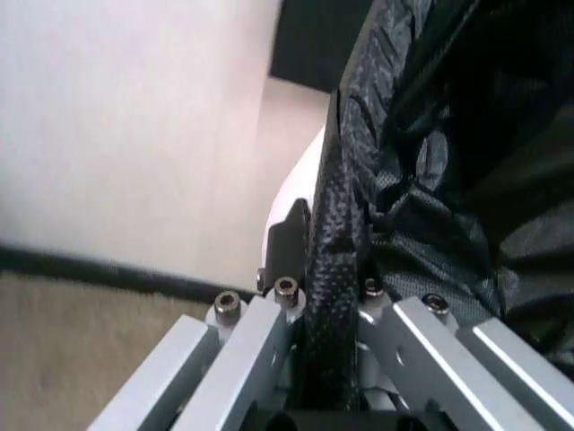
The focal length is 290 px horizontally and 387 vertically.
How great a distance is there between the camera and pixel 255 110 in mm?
401

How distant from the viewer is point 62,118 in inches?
15.35

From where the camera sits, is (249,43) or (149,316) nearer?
(249,43)

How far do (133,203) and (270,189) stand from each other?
0.22m

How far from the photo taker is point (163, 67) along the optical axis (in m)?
0.36

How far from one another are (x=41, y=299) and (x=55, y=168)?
0.20 m

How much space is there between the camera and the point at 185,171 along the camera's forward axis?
446 millimetres

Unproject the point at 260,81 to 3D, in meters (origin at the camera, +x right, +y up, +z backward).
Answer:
(-0.032, 0.135, -0.380)

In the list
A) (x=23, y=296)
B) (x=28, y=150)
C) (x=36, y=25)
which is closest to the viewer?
(x=36, y=25)

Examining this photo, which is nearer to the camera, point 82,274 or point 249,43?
point 249,43

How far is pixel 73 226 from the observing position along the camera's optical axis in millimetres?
491

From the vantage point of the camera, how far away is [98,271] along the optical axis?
545 millimetres

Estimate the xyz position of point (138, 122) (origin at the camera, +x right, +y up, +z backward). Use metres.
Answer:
(-0.202, 0.100, -0.399)

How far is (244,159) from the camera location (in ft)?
1.45

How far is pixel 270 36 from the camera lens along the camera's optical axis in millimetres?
352

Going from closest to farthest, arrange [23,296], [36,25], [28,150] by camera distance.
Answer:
[36,25] → [28,150] → [23,296]

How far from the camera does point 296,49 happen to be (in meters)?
0.33

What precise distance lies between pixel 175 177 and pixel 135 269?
195 mm

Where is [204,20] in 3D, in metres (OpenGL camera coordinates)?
(-0.093, 0.174, -0.338)

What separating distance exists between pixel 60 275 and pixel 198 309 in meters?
0.26

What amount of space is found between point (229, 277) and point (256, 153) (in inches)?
9.11

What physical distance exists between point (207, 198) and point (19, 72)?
10.20 inches
